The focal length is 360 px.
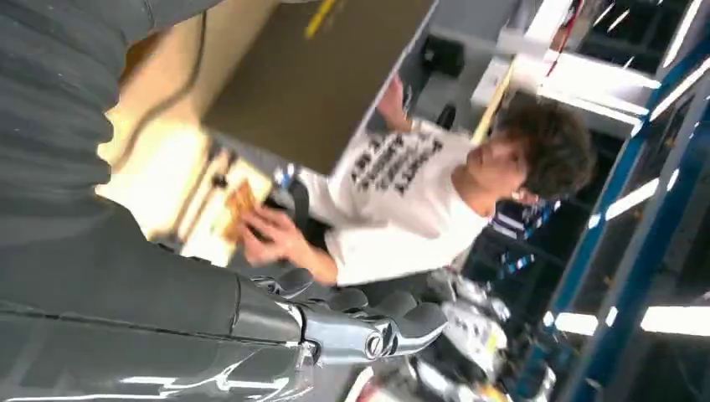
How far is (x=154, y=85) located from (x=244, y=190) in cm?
22.3

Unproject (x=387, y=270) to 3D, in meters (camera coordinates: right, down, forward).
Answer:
(0.080, 0.168, 0.917)

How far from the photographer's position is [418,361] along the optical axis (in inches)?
72.66

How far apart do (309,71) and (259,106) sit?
6.9 centimetres

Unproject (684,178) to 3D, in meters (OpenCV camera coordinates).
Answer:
(2.559, -0.193, 2.792)

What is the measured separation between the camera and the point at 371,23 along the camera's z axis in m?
0.350

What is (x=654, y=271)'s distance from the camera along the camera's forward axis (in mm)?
2823

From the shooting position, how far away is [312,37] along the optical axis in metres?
0.395

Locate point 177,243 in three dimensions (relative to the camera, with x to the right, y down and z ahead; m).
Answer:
(-0.249, 0.055, 0.503)

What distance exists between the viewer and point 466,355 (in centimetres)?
179.9

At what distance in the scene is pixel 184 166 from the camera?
478 millimetres

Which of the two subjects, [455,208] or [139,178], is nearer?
[139,178]

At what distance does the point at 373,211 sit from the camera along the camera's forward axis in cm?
93.9

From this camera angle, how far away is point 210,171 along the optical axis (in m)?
0.518

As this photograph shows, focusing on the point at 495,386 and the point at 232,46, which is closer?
the point at 232,46

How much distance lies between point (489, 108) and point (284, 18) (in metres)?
2.429

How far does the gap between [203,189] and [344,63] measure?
0.971 ft

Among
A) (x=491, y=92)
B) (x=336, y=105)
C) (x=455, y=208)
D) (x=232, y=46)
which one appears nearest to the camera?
(x=336, y=105)

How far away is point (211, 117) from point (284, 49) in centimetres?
12.6

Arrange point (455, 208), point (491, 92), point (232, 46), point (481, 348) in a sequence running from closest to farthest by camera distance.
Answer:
point (232, 46)
point (455, 208)
point (481, 348)
point (491, 92)

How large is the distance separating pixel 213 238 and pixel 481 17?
9.247 ft

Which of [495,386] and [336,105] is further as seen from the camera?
[495,386]

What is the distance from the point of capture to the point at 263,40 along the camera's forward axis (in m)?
0.463
